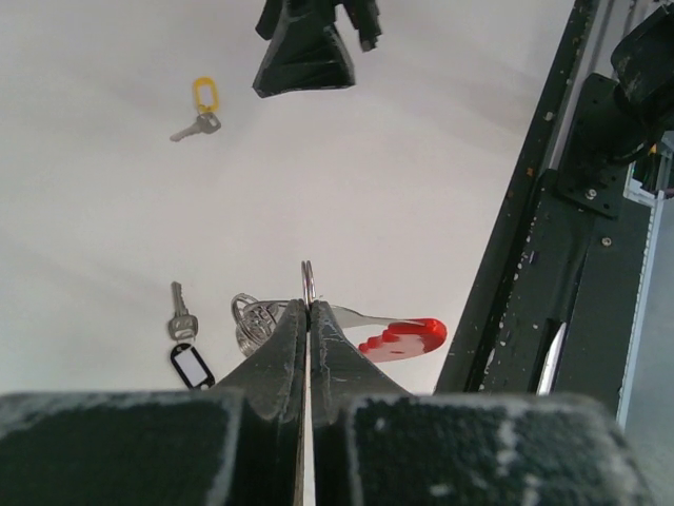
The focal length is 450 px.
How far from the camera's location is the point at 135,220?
41.4 centimetres

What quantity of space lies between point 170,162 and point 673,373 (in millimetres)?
519

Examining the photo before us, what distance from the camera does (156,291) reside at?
39.0 centimetres

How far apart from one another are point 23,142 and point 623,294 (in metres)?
0.611

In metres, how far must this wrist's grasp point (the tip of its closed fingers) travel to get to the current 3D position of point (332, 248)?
0.286

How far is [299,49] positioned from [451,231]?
0.240 meters

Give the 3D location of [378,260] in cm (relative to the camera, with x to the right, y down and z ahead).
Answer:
(3.9, 0.8, 43.7)

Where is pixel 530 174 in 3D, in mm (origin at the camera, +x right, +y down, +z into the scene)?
(214, -87, 512)

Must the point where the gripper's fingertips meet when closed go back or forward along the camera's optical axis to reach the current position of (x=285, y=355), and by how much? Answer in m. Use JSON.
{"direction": "back", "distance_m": 0.053}

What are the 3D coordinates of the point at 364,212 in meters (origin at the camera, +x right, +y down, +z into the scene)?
(0.027, -0.041, 0.456)

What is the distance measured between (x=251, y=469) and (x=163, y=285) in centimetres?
38.0

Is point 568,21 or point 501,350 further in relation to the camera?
point 568,21

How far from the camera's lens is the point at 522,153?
523 mm

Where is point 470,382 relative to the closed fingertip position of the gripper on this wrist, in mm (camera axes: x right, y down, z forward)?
(126, 96, 256)

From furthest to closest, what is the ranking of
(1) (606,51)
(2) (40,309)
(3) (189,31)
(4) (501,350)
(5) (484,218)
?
1. (1) (606,51)
2. (3) (189,31)
3. (5) (484,218)
4. (4) (501,350)
5. (2) (40,309)

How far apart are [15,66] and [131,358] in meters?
0.350

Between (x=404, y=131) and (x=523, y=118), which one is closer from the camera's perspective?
(x=404, y=131)

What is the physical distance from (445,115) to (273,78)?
263 millimetres

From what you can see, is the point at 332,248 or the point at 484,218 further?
the point at 484,218

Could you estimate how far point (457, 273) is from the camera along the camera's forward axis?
44.5 centimetres

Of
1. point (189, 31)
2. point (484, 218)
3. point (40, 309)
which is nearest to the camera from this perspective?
point (40, 309)

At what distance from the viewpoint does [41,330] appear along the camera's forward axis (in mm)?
362

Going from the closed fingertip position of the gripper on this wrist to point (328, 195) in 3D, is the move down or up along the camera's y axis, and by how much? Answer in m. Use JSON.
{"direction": "up", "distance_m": 0.076}

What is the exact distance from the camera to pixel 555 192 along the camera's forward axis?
49.3 centimetres

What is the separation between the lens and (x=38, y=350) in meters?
0.356

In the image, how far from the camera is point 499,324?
1.394 ft

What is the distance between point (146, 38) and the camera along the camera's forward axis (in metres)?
0.505
